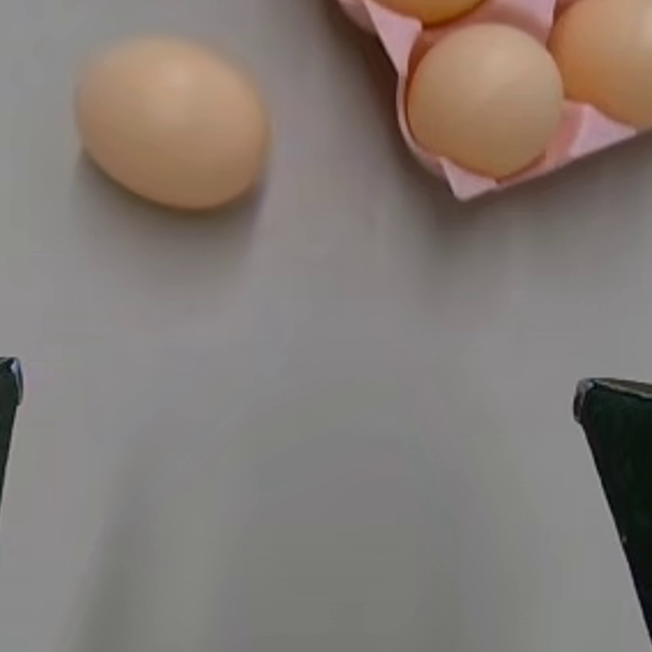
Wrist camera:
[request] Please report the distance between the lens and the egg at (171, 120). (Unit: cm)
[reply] 20.8
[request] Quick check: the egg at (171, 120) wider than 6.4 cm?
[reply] no
